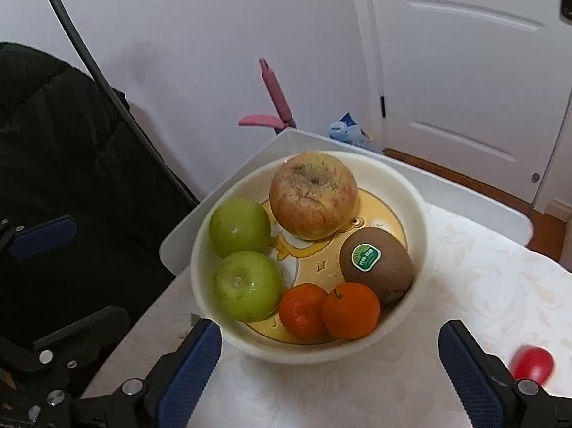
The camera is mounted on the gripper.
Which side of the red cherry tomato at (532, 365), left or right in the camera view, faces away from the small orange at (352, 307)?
right
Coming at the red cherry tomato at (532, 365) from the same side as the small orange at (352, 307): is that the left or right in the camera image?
left
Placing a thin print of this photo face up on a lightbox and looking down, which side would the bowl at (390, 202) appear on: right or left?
right
